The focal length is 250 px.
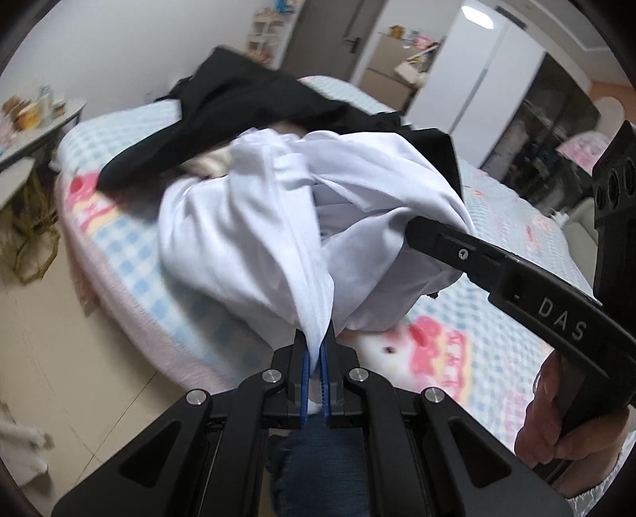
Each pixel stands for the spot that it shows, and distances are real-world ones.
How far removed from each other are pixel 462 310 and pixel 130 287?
430mm

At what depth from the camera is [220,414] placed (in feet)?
0.205

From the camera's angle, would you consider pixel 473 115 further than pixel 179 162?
Yes

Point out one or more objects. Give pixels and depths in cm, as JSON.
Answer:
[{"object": "checked bed", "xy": [498, 335], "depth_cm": 33.4}]

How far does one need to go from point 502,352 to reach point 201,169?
0.527 meters

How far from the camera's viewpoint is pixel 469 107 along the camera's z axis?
140.0cm

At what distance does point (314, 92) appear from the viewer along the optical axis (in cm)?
31.3

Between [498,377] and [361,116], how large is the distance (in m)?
0.499

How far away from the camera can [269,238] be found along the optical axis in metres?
0.114

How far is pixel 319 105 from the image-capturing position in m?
0.313

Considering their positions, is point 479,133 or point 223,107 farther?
point 479,133

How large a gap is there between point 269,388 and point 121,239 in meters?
0.242

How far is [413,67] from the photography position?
139.7 cm

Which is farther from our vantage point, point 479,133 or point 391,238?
point 479,133

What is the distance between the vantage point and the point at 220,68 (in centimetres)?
23.6

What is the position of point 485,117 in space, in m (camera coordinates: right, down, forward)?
(1.436, -1.214, 1.386)

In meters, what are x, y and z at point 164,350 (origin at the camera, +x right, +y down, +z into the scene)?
(-0.125, 0.073, 0.170)

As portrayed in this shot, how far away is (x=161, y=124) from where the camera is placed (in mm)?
376
